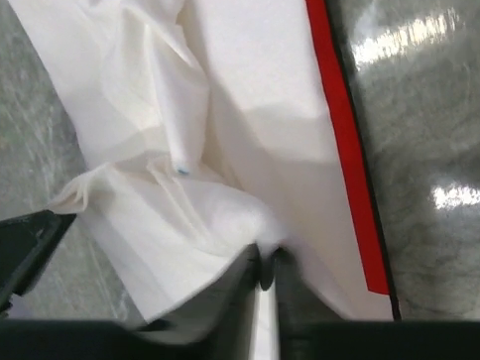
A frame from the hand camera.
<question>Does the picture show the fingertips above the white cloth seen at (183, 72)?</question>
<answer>No.</answer>
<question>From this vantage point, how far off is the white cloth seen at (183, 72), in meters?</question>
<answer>Estimated at 0.208 metres.</answer>
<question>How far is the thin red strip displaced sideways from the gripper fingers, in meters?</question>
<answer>0.037 metres right, roughly.</answer>
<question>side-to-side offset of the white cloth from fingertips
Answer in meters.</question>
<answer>From here, 0.046 metres left.</answer>
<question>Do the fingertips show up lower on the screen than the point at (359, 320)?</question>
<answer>No.</answer>
